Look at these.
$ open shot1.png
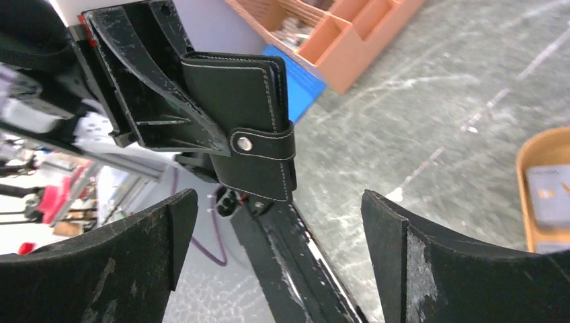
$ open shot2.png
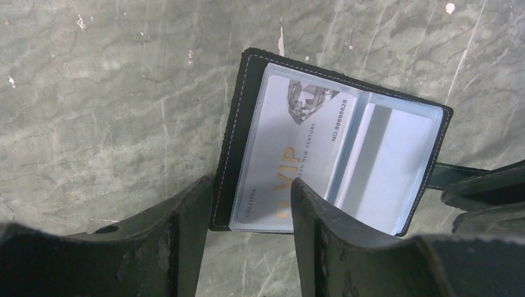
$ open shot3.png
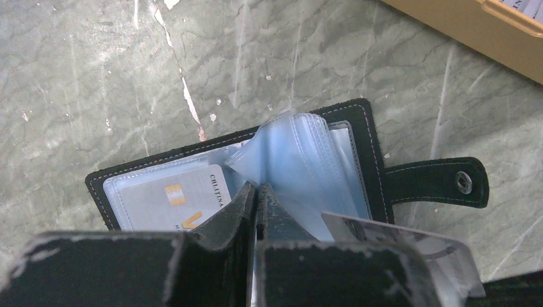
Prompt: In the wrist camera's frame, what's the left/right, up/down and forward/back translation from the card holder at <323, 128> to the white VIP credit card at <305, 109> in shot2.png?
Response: Left: 0.4 inches, up: 0.4 inches and back: 0.2 inches

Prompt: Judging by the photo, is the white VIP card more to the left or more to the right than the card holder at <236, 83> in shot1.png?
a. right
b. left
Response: a

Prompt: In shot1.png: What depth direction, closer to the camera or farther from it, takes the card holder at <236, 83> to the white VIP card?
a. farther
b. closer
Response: a

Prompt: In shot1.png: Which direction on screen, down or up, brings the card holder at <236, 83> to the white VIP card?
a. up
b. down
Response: b

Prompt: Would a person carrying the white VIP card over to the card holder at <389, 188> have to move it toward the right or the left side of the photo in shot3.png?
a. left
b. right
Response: b

